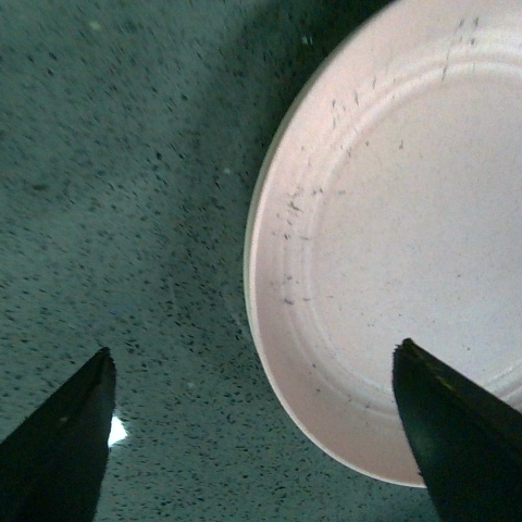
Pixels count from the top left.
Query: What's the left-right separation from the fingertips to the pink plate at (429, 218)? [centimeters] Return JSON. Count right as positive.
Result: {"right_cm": 9.4}
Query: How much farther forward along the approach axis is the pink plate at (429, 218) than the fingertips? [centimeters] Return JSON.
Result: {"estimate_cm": 11.0}
